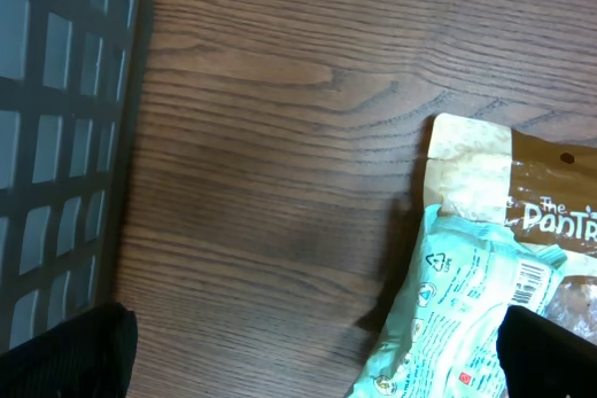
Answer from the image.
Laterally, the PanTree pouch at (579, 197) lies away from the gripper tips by 14.3cm right.
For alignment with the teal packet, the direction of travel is right.
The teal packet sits 18.0cm from the camera.
